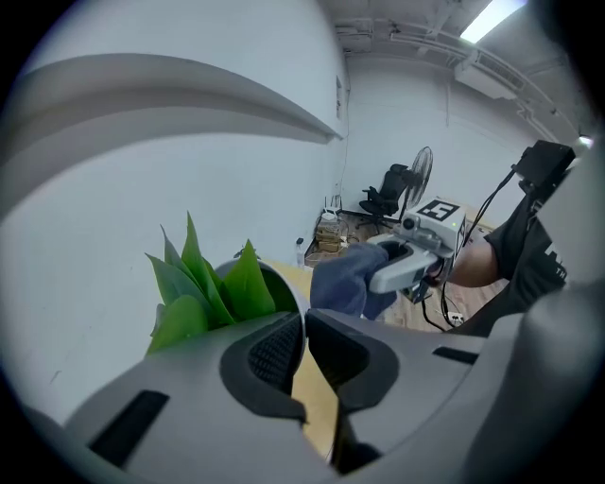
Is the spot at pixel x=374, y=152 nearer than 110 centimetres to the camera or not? Nope.
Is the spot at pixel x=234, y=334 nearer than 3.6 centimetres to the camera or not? Nope.
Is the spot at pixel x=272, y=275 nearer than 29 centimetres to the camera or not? Yep.
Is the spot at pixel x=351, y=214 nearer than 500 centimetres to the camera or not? Yep.
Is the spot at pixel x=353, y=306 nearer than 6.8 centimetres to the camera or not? Nope.
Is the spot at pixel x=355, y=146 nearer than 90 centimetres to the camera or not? Nope.
